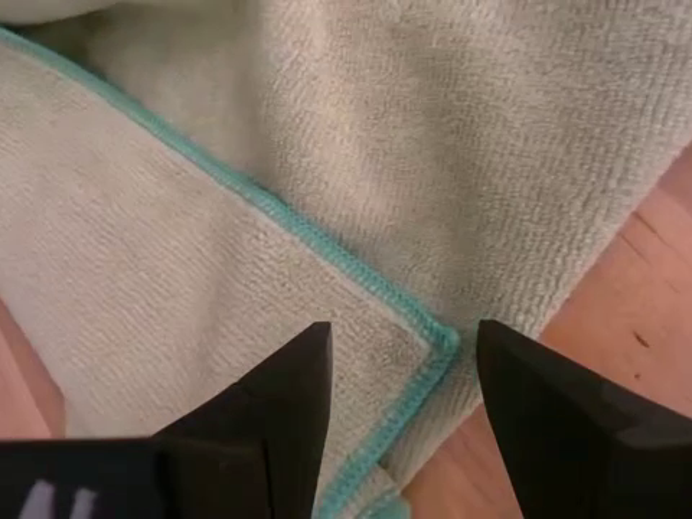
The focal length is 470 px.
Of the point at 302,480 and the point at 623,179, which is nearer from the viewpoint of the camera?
the point at 302,480

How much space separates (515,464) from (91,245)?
0.161m

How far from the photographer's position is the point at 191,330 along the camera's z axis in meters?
0.157

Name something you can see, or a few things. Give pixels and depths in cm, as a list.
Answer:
- towel (473,160): 12.2 cm

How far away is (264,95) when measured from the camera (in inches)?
5.81

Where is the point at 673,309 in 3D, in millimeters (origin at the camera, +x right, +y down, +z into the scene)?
(79, 12, 108)

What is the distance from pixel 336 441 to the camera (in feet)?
0.448

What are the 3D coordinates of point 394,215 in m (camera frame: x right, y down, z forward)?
(0.014, -0.013, 0.134)

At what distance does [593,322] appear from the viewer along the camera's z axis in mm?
116

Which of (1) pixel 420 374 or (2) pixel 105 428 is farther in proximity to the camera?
(2) pixel 105 428

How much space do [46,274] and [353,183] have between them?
130 millimetres

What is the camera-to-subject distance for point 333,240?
140mm

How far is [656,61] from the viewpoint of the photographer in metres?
0.103

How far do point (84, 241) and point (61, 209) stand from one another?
0.018 metres

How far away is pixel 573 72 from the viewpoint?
11.1 centimetres

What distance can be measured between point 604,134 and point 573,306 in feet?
0.141

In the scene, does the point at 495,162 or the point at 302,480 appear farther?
the point at 495,162

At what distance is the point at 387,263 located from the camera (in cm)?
13.5
